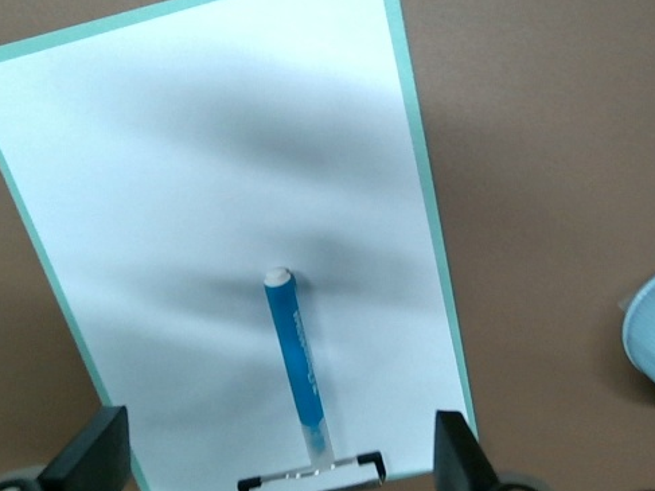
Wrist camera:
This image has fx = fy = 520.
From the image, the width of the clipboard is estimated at 222 mm.
